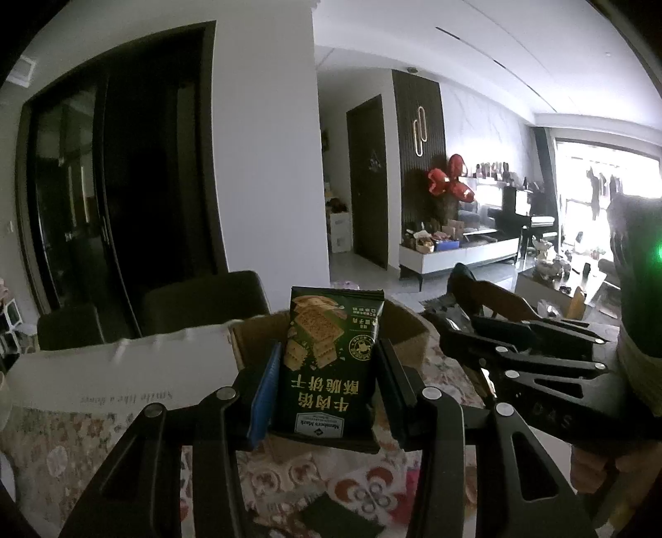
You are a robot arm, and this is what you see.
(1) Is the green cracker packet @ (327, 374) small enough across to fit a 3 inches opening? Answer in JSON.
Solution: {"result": true}
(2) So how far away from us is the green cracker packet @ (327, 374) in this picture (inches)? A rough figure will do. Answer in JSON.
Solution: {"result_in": 4}
